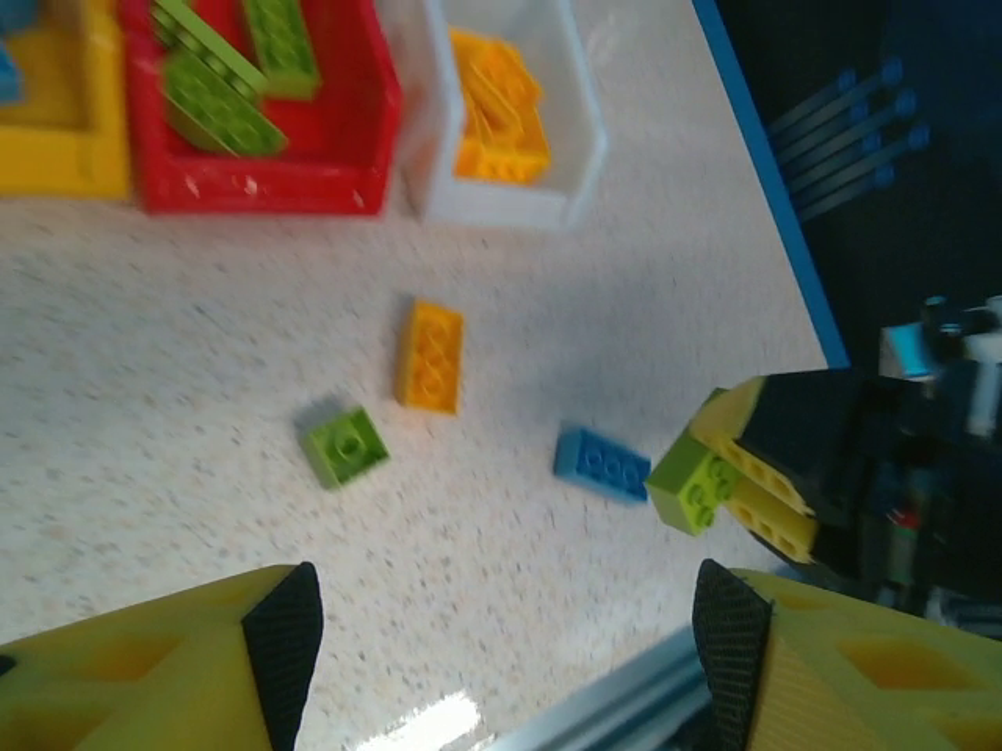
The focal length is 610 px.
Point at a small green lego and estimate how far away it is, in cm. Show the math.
Position in the image: (346, 446)
Edge pixels: (327, 418), (359, 475)
Apparent span = √((359 − 327)² + (475 − 418)²) = 65 px
Real span ≈ 3.3 cm
Distance = focal length × real span ÷ apparent span = 610 × 3.3 ÷ 65 = 31.0 cm
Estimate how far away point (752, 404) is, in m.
0.26
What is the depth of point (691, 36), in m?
0.67
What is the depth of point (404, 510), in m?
0.33
